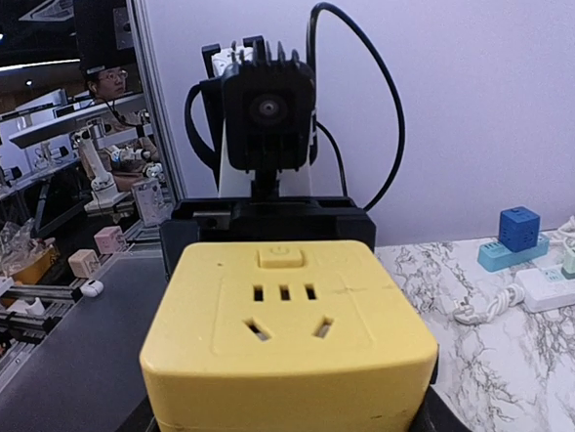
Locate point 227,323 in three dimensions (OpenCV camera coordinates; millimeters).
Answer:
(-12, 22, 65)

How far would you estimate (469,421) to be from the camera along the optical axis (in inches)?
11.41

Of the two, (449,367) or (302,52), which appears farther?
(302,52)

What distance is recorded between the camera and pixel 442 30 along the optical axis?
0.553 m

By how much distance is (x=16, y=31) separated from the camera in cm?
283.5

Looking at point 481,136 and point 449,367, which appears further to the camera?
point 481,136

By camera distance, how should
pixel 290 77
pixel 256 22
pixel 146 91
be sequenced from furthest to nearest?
pixel 146 91 → pixel 256 22 → pixel 290 77

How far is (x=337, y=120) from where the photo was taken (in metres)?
0.658

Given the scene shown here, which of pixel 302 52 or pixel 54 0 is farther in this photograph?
pixel 54 0

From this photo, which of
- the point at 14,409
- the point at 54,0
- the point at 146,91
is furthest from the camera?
the point at 54,0

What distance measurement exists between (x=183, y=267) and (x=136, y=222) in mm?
1048

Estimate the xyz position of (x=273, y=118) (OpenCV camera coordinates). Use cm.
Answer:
(-0.5, -4.0, 13.5)

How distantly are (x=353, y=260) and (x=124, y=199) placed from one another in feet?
4.201

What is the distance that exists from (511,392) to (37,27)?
5242 mm

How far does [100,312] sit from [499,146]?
0.908 m

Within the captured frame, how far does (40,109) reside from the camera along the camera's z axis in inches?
117.53

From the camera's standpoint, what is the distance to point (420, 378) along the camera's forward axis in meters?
0.058

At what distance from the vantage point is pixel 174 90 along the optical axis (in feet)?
2.200

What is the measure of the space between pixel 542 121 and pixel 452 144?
0.239 m

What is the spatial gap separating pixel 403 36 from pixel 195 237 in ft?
2.025

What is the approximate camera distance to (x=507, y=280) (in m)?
0.492

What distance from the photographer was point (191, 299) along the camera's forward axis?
0.072 m

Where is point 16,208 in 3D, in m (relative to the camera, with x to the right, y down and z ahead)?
(-2.658, -0.073, 2.562)
